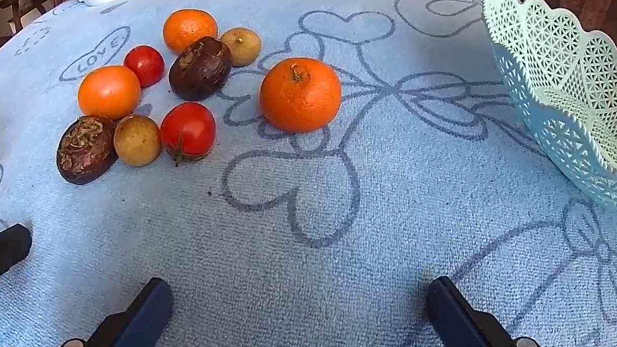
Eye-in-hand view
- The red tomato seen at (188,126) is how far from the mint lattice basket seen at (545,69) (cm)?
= 26.4
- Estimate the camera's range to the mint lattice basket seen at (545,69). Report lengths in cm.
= 18.0
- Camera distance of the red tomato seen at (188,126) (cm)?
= 13.3
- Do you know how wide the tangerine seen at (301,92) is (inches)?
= 1.5
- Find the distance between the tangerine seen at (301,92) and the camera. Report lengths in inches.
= 5.2
